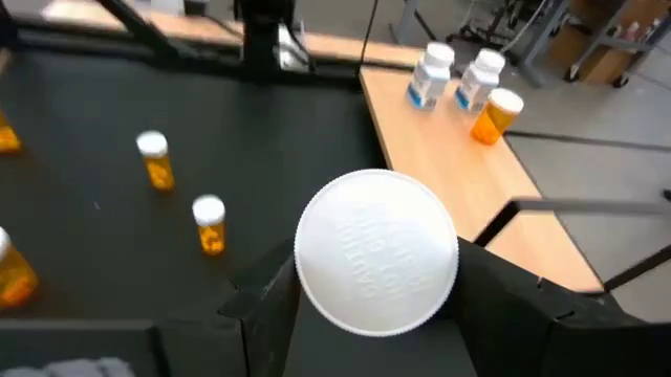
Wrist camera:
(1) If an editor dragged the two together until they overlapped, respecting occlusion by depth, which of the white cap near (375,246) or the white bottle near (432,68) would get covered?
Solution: the white bottle
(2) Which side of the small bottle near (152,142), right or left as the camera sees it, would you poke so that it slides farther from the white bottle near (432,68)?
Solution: right
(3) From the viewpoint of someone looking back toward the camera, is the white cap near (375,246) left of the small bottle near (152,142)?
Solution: yes
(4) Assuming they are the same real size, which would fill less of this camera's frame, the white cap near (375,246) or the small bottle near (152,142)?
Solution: the small bottle
